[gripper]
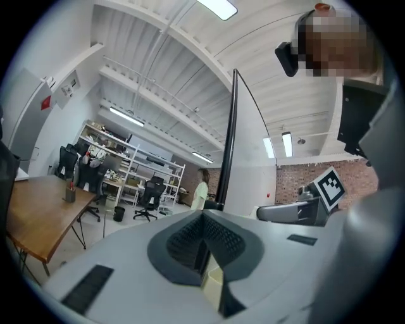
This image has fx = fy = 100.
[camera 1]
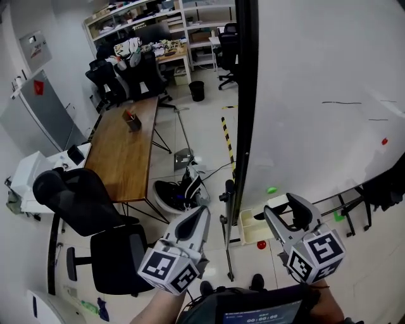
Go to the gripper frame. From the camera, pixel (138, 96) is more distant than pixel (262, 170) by 1.8 m.
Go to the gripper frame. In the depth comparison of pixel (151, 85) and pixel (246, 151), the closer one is pixel (246, 151).
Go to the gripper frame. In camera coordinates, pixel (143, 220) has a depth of 2.2 m.
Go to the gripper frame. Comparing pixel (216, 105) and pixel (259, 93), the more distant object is pixel (216, 105).
